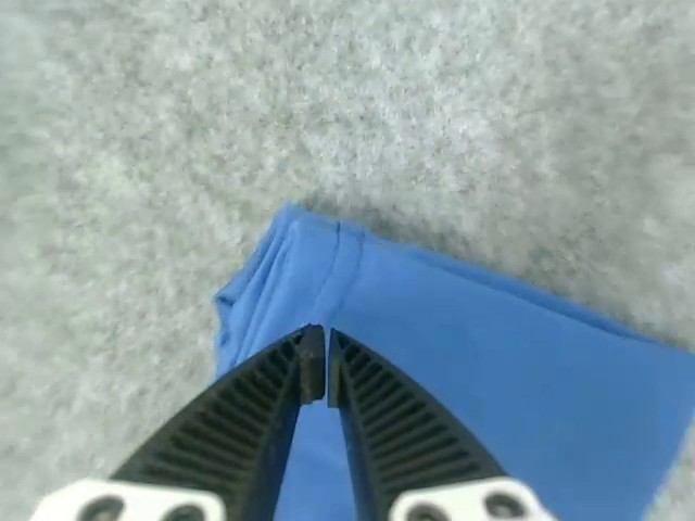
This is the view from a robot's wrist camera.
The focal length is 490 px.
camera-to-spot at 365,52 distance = 15.1 cm
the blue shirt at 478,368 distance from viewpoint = 16.1 cm
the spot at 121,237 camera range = 15.6 cm
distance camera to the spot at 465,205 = 16.8 cm
